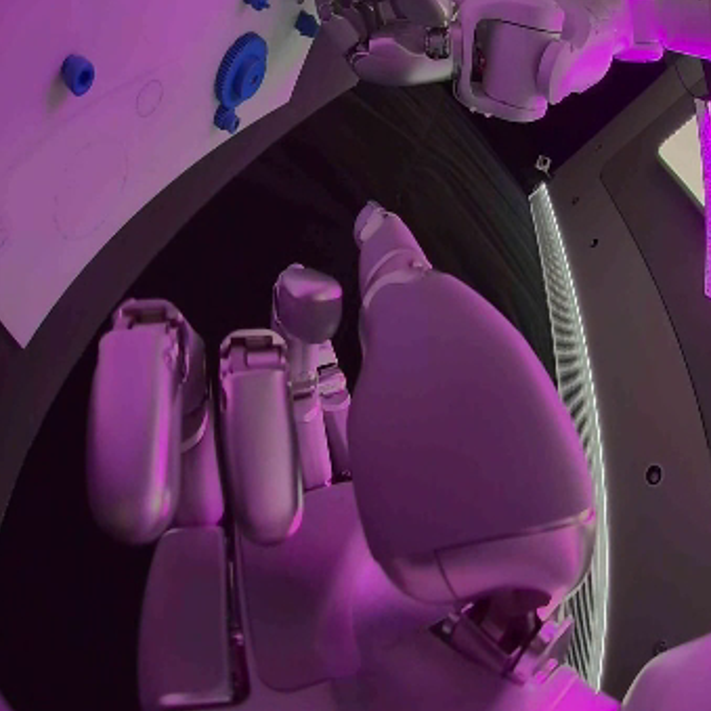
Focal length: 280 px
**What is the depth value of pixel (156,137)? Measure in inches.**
6.5 in from the camera.

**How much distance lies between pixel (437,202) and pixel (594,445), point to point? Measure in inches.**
They're about 51.8 in apart.

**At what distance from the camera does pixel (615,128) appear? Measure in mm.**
Depth: 1504 mm.

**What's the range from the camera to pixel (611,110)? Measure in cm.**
Close to 153.7 cm.

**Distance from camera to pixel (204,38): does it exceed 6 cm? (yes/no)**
yes

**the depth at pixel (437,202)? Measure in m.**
I'd estimate 1.365 m.

